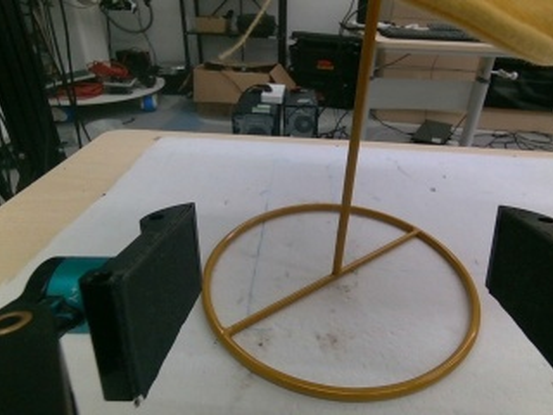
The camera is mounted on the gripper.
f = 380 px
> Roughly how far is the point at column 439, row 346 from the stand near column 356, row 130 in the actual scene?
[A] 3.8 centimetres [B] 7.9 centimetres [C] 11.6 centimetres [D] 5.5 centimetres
[C]
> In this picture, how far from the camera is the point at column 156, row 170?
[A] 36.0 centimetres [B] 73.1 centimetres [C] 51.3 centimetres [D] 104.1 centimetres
[A]
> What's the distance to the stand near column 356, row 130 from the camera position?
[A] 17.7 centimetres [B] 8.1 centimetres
[A]
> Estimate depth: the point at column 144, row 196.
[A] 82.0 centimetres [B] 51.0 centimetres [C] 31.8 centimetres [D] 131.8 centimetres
[C]
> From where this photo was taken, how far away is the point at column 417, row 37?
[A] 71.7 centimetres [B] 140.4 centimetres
[B]
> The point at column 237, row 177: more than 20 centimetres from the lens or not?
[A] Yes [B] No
[A]
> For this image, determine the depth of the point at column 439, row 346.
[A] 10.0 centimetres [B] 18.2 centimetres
[B]
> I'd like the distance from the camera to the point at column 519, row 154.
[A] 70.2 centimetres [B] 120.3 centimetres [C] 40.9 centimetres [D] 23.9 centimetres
[C]
